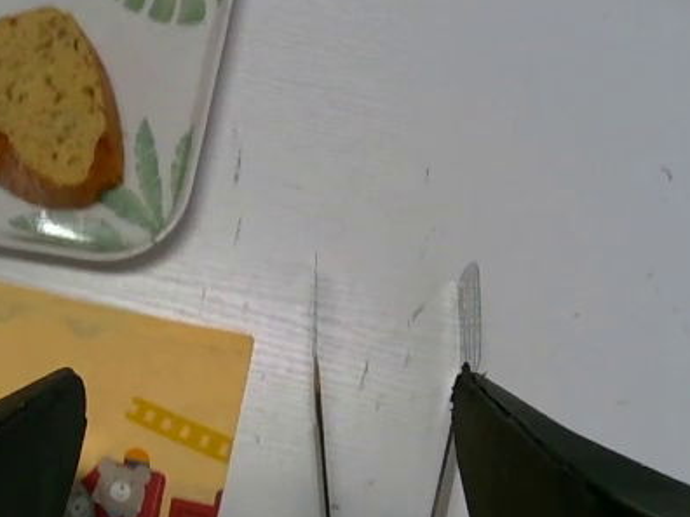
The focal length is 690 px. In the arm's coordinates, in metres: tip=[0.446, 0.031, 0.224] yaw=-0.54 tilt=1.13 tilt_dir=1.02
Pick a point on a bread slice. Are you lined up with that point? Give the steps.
Bread slice: pixel (47, 105)
Spot straight below the gripper: (273, 441)
Error right in the image ≈ -0.120 m
Error up in the image ≈ 0.168 m
Image right, in the arm's axes = (cos(yaw), sin(yaw)) = (cos(-0.54), sin(-0.54)) = (0.858, -0.514)
Image up, in the arm's axes = (-sin(yaw), cos(yaw)) = (0.514, 0.858)
Move = error right × image right + error up × image up = -0.120 × (0.858, -0.514) + 0.168 × (0.514, 0.858) = (-0.017, 0.206) m
Goal = tip + move = (0.446, 0.031) + (-0.017, 0.206) = (0.429, 0.237) m
Distance to move = √((-0.017)² + 0.206²) = 0.207 m
Lined up (within 0.02 m)? 0.207 ≥ 0.02, so no
